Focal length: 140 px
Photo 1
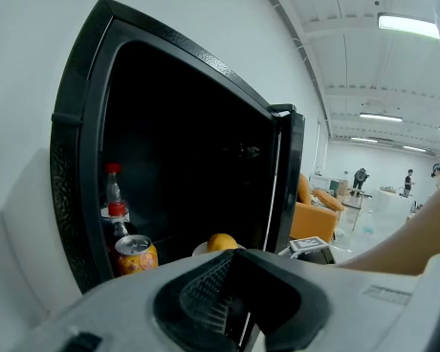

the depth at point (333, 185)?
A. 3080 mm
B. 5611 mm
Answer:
A
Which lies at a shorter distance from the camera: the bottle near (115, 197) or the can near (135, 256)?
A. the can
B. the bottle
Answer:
A
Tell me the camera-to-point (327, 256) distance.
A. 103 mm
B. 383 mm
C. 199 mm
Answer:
C
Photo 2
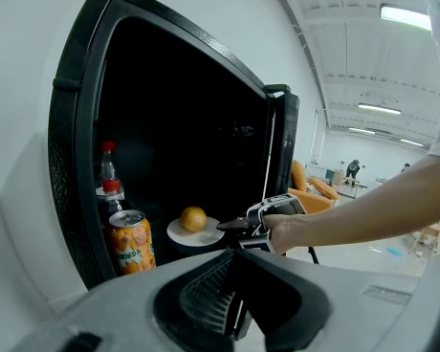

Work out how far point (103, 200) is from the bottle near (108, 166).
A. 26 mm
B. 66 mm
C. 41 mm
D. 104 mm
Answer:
B
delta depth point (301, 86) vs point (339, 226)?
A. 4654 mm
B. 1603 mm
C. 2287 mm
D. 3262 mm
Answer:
B
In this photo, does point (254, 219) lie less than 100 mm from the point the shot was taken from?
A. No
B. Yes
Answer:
A
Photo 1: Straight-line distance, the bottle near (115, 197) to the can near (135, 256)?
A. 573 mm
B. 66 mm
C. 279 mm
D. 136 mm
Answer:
D
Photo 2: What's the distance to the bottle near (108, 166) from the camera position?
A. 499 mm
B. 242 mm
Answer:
B
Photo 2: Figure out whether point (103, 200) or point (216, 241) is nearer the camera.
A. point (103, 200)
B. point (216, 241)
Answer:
A
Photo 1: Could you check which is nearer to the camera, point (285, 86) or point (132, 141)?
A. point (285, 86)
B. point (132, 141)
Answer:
B
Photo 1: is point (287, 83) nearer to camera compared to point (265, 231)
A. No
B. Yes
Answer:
A
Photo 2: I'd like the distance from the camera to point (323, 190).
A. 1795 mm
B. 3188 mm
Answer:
A
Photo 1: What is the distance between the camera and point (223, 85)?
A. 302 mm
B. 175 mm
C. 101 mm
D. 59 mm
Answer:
B
